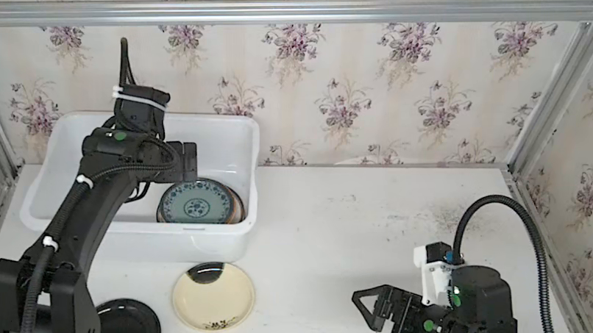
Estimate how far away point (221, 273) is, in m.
1.042
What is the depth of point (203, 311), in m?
0.981
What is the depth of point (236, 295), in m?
1.001
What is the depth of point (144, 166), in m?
0.701
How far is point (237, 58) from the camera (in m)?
1.112
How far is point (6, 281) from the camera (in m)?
0.547
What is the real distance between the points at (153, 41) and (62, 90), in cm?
23.8
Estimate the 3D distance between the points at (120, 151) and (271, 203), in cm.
55.3
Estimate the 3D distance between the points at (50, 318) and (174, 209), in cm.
56.3
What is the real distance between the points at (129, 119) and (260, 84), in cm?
47.6
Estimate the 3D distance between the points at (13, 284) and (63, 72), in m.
0.707
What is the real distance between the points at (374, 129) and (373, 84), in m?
0.116
